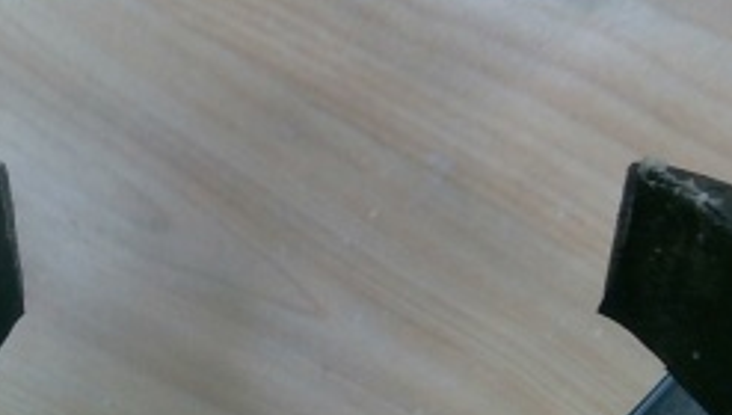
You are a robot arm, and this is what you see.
The surface at (256, 131) lies at roughly 6.3 in from the camera.
Relative to the camera, the surface at (715, 131) sits at a depth of 7.0 in.
The depth of the surface at (677, 300) is 3.6 in.
The picture puts the surface at (457, 25) at a depth of 6.3 in.
The surface at (481, 1) has a depth from the camera of 6.2 in.
The z-distance from the camera to the surface at (712, 348) is 3.4 in.
The picture puts the surface at (188, 229) at a depth of 6.6 in.
The vector from the surface at (457, 25) to the surface at (677, 300) has a length of 3.6 in.
